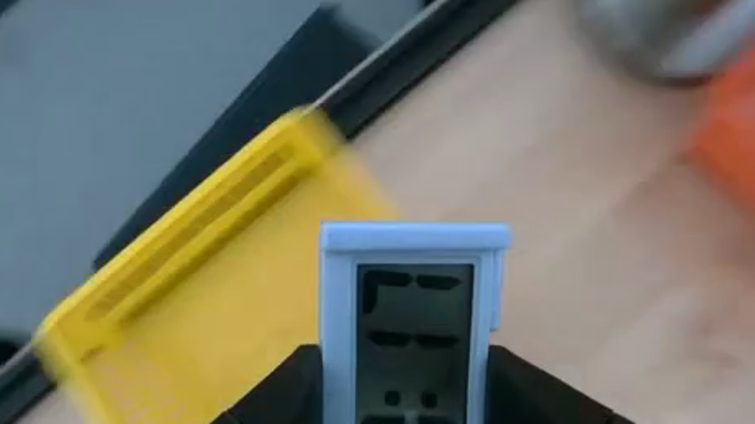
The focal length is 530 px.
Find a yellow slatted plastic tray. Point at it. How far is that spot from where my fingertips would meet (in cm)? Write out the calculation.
Where the fingertips would meet: pixel (399, 366), depth ≈ 11.0 cm
Yellow slatted plastic tray: pixel (176, 329), depth ≈ 27.9 cm
Ahead = object depth − fingertip depth = 27.9 − 11.0 = 16.9 cm
Right of the fingertips ≈ -10.2 cm
Down from the fingertips ≈ 1.1 cm
Total distance = √(ahead² + right² + down²) = √(16.9² + (-10.2)² + 1.1²) = 19.8 cm
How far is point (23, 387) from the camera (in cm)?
27.9
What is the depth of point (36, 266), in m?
0.939
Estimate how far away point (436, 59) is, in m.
0.260
